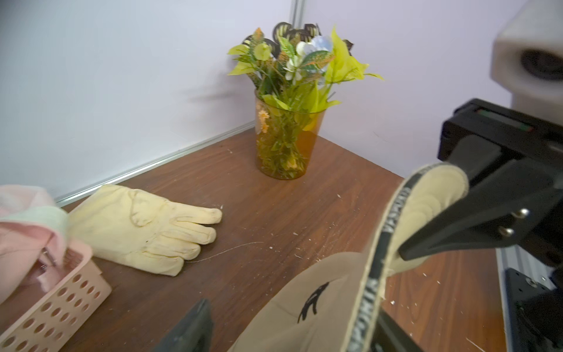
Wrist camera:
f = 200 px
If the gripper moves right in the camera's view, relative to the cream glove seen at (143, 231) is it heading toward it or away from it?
away from it

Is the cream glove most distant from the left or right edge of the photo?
right

